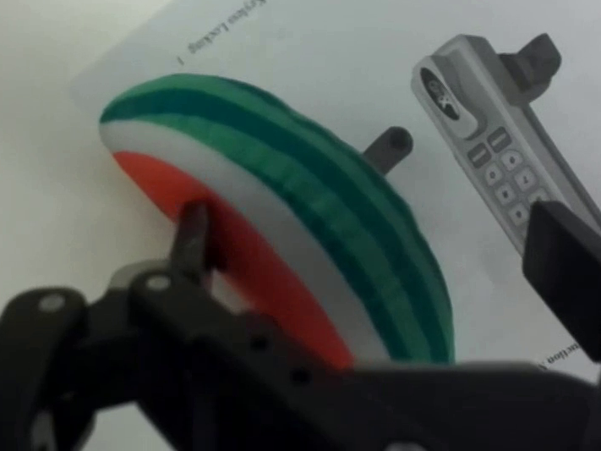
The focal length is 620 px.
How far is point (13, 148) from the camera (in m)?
0.198
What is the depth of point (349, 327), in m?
0.155
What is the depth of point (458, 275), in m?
0.201
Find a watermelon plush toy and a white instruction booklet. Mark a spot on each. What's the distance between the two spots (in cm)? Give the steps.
Watermelon plush toy: at (326, 259), depth ≈ 15.2 cm
White instruction booklet: at (424, 9), depth ≈ 18.7 cm
Difference in the image plane ≈ 7.7 cm
Depth difference = 18.7 - 15.2 = 3.5 cm
Distance = √(difference in the image plane² + depth difference²) = √(7.7² + 3.5²) = 8.5 cm
